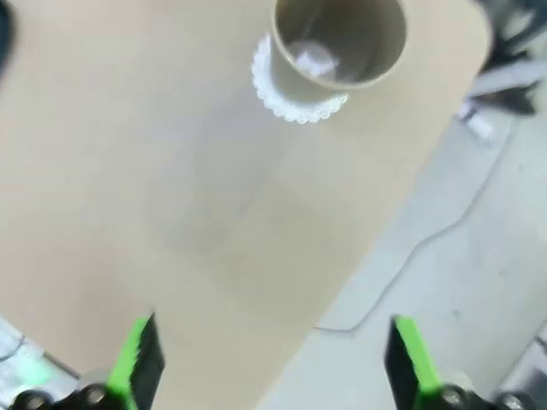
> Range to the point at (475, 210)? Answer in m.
1.365 metres
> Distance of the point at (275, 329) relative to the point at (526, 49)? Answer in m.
1.528 metres
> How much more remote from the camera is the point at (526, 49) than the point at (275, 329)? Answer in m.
0.907 metres
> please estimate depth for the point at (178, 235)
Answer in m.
0.400 metres
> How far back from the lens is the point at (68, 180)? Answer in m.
0.384 metres
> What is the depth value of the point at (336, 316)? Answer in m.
1.362 metres
